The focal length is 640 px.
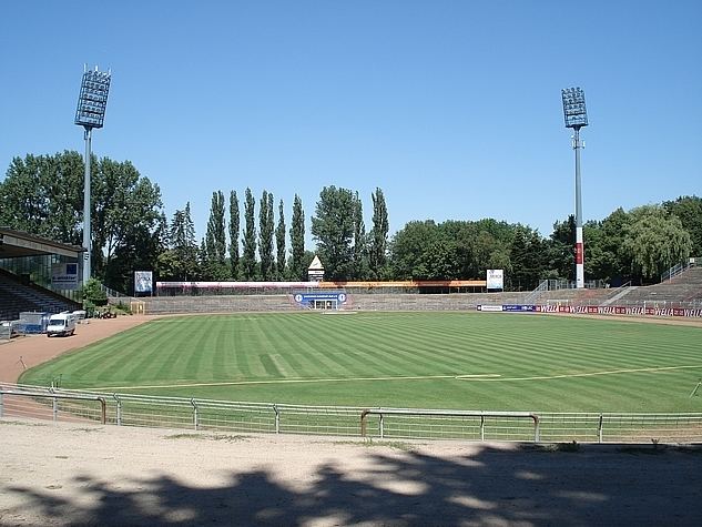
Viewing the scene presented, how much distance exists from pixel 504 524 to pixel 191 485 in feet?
14.4

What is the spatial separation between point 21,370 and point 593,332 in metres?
45.3

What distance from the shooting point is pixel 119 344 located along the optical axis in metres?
45.8

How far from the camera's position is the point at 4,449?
11.4 m

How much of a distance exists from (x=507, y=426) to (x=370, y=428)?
413cm

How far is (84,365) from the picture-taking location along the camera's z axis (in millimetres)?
33887

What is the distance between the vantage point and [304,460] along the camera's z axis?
1069cm

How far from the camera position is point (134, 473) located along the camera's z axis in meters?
9.82

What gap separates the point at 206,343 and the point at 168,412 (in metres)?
27.1

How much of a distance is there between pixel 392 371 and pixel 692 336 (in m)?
32.0

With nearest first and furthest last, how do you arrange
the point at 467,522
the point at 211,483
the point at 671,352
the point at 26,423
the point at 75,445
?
1. the point at 467,522
2. the point at 211,483
3. the point at 75,445
4. the point at 26,423
5. the point at 671,352

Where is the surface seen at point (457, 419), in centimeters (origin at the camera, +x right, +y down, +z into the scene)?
(333, 489, 1995)

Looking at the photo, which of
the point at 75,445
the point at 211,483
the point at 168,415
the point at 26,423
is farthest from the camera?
the point at 168,415

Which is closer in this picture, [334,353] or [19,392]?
[19,392]

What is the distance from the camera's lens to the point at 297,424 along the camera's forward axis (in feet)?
62.0

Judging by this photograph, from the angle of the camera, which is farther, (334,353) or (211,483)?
(334,353)

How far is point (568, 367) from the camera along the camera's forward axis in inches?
1283

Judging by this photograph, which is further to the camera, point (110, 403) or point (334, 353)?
point (334, 353)

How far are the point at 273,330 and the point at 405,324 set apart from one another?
15597 mm

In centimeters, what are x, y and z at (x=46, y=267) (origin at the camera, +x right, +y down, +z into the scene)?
(-3777, 56, 7916)

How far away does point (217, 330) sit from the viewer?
60.5 metres

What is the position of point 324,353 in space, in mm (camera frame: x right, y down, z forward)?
(-1643, 5558, 39469)

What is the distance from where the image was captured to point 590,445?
12.3m
